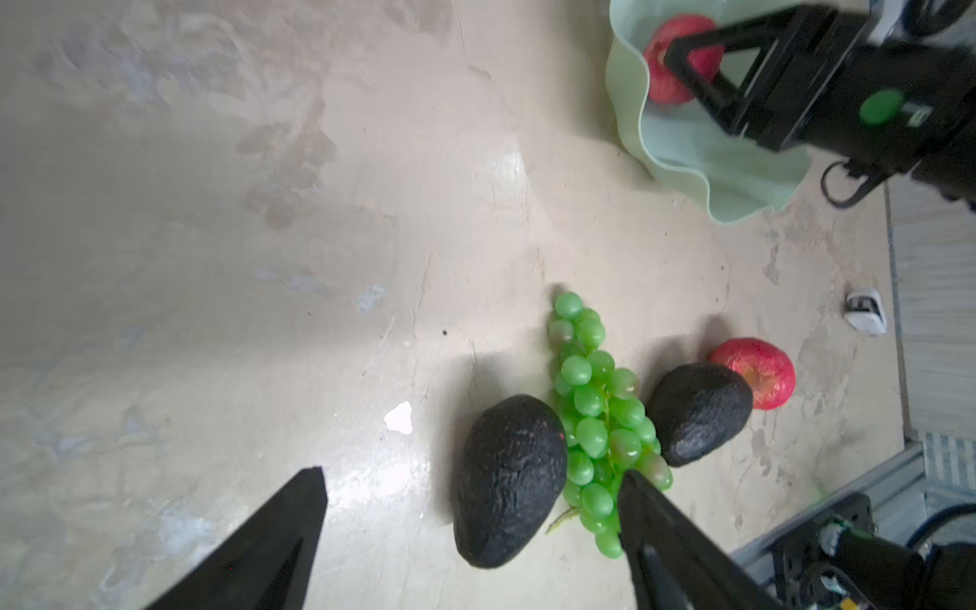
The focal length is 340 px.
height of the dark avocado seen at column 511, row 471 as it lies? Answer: 5.3 centimetres.
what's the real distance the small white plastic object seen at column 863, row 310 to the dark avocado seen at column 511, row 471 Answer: 53.0 centimetres.
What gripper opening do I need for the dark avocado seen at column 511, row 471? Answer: 5.4 centimetres.
